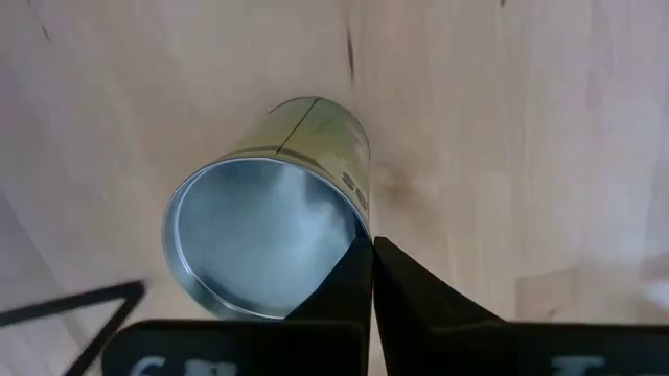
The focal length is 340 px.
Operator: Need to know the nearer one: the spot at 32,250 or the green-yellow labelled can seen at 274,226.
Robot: green-yellow labelled can seen at 274,226
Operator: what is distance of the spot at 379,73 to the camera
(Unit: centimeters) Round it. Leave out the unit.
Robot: 20
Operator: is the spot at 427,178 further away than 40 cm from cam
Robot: No.
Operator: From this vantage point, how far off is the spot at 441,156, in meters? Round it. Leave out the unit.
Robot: 0.22
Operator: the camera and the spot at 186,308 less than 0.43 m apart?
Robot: Yes.
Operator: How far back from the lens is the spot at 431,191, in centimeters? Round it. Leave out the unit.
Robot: 22
